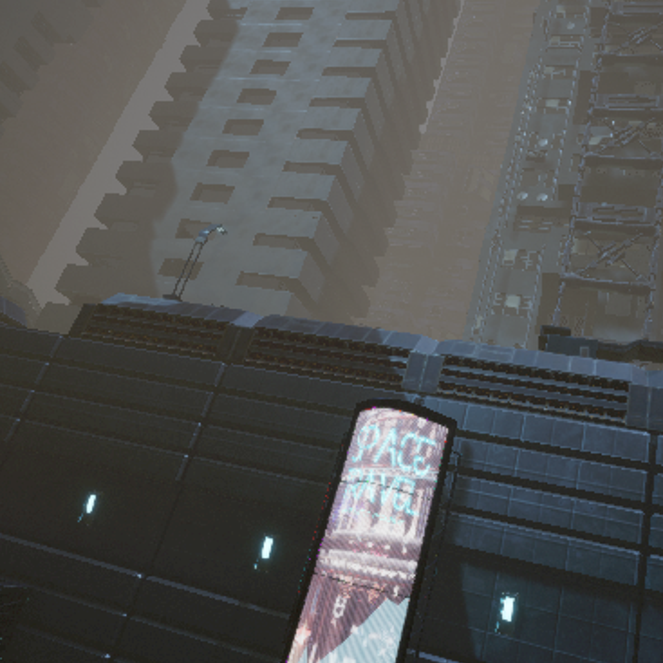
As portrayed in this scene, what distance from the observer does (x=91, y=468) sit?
17900 millimetres

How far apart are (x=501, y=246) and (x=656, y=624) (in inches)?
952

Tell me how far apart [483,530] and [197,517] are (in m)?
7.64

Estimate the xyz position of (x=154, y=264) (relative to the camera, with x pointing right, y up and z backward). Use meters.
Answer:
(-11.21, 4.30, -40.86)

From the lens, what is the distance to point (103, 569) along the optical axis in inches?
633

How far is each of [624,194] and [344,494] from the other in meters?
25.7

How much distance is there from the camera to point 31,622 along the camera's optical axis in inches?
636

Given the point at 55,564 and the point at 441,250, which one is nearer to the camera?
the point at 55,564

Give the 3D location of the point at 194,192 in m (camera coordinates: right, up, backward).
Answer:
(-9.08, 9.56, -42.78)

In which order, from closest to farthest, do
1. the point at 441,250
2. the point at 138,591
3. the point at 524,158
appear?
the point at 138,591 → the point at 524,158 → the point at 441,250

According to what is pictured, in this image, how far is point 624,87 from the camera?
34.9m

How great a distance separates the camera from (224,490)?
1596 cm

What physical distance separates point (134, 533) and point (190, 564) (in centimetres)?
196

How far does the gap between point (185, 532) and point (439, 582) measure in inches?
274

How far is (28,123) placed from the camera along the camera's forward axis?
77974 millimetres

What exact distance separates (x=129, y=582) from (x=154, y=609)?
106 centimetres

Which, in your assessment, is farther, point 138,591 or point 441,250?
point 441,250

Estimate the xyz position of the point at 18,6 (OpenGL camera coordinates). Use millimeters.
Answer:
(-24956, 26622, -53860)

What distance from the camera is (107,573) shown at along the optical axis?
16006mm

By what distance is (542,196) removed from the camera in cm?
3354

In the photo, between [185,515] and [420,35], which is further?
[420,35]

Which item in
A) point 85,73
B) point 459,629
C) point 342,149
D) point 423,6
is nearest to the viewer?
point 459,629

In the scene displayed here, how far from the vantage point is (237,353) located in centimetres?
1823
